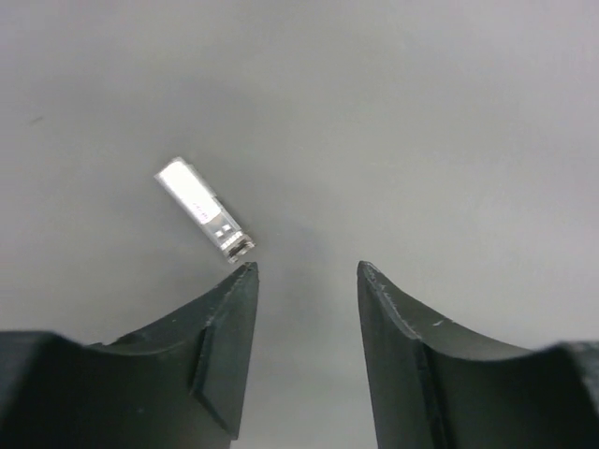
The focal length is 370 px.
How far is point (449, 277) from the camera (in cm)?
19.0
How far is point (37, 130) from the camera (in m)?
0.17
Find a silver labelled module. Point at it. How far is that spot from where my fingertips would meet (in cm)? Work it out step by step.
Where the fingertips would meet: pixel (306, 272), depth ≈ 14.9 cm
Silver labelled module: pixel (178, 177), depth ≈ 17.6 cm
Ahead = object depth - fingertip depth = 17.6 - 14.9 = 2.7 cm
Right of the fingertips ≈ -6.2 cm
Down from the fingertips ≈ -4.2 cm
Distance = √(ahead² + right² + down²) = √(2.7² + (-6.2)² + (-4.2)²) = 8.0 cm
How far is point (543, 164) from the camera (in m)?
0.18
